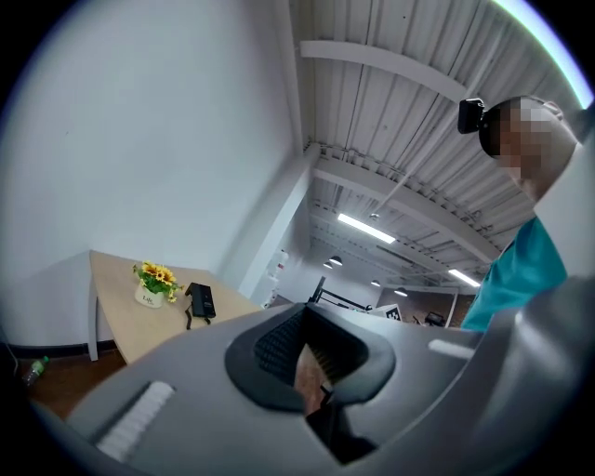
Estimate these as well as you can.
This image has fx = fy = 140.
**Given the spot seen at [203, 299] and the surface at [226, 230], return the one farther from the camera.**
The surface at [226, 230].

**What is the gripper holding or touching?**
The gripper doesn't appear to be holding or touching anything.

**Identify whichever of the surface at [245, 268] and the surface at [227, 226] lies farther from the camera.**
The surface at [245, 268].

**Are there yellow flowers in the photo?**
Yes, there are yellow flowers in a small white pot.

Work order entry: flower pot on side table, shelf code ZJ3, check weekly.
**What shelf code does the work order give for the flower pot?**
Shelf code ZJ3

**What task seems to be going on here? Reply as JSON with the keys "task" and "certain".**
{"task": "unclear; a person wearing a head-mounted device is near the camera, and no object is clearly being handled", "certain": false}

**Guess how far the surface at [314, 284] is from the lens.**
Approximately 4.64 m.

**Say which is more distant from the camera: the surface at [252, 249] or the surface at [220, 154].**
The surface at [252, 249].

